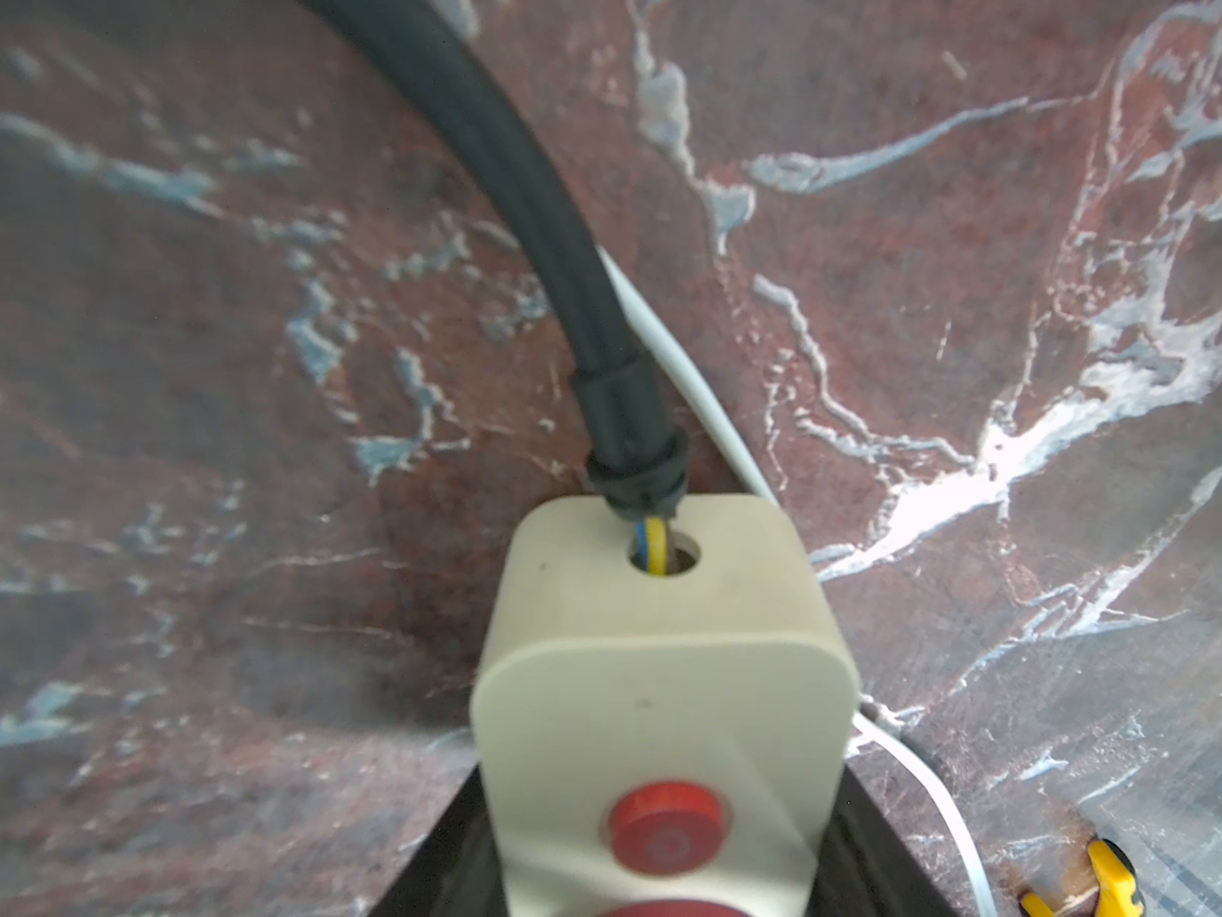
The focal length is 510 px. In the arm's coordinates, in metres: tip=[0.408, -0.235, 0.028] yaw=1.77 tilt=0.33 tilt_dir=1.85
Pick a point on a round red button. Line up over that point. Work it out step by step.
Round red button: pixel (666, 826)
Going straight down, the gripper lands at: (656, 747)
Error right in the image ≈ -0.006 m
Error up in the image ≈ 0.019 m, after correcting for the viewing angle (in raw pixels, the point is below the landing spot)
Image right, in the arm's axes = (cos(yaw), sin(yaw)) = (cos(1.77), sin(1.77)) = (-0.198, 0.980)
Image up, in the arm's axes = (-sin(yaw), cos(yaw)) = (-0.980, -0.198)
Move = error right × image right + error up × image up = -0.006 × (-0.198, 0.980) + 0.019 × (-0.980, -0.198) = (-0.017, -0.010) m
Goal = tip + move = (0.408, -0.235) + (-0.017, -0.010) = (0.391, -0.245) m
Length of the move = √((-0.017)² + (-0.010)²) = 0.01972 m
Lined up before moving (within 0.02 m)? 0.01972 < 0.02, so yes
